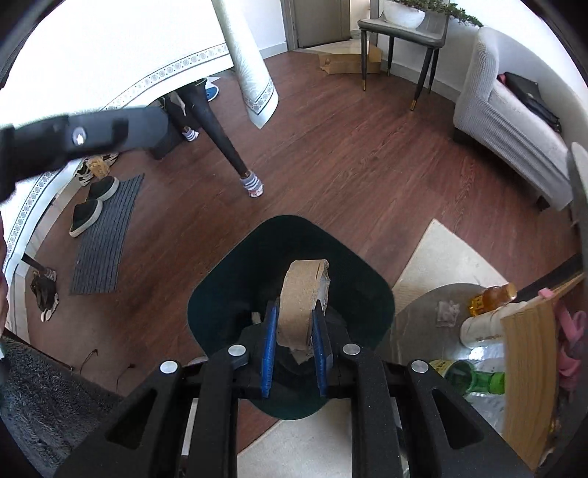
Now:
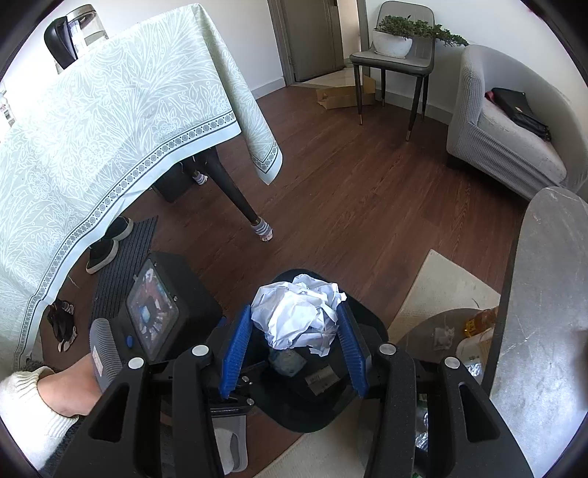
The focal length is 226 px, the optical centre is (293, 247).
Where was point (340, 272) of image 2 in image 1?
[335, 231]
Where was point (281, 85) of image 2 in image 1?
[283, 50]
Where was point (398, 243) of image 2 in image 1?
[399, 208]
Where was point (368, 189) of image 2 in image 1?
[368, 151]
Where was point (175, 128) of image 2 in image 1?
[162, 59]
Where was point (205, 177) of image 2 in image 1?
[195, 133]
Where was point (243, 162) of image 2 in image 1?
[237, 119]
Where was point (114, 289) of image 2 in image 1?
[96, 251]
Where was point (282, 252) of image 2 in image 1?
[272, 208]
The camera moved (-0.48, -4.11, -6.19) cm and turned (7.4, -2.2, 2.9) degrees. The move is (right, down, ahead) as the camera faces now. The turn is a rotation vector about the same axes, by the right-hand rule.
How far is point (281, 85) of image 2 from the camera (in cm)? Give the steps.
Match in image 1: (283, 50)
Lens distortion: too large to triangulate
Depth ≈ 174.0 cm
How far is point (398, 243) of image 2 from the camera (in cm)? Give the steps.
Match in image 1: (399, 208)
Lens distortion: too large to triangulate
Depth ≈ 69.4 cm
